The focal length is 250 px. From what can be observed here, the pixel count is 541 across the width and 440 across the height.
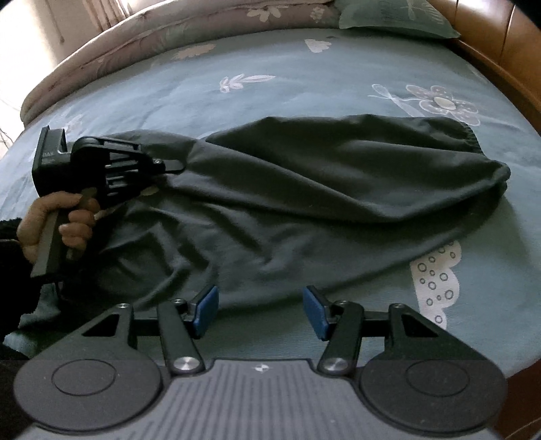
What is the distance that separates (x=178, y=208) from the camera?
26.3 centimetres

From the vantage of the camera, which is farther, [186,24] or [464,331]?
[186,24]

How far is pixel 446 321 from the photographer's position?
0.171 meters

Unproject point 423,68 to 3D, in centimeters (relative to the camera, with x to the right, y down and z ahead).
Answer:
(38.8, -39.8, 41.7)

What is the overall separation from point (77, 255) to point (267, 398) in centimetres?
27.2

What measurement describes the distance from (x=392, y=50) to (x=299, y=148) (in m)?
0.538

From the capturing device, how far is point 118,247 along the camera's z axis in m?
0.248

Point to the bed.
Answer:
(277,101)

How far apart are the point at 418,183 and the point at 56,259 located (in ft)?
1.318

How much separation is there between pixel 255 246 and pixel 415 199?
17.8cm

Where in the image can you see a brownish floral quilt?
(168,30)

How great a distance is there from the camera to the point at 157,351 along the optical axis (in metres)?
0.176

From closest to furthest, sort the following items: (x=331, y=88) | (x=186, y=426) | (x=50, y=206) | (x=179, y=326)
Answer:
(x=186, y=426), (x=179, y=326), (x=50, y=206), (x=331, y=88)

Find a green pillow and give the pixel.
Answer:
[399, 17]

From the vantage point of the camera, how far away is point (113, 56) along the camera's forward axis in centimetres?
69.3

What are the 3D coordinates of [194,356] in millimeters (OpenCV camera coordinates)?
(-19, 33, 61)

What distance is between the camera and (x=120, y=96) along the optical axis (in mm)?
531

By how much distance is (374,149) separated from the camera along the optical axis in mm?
268

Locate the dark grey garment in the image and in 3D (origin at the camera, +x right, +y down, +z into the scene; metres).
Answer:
(304, 202), at (0.041, -0.030, 0.246)

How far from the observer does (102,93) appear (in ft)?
1.953

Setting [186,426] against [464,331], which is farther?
[464,331]
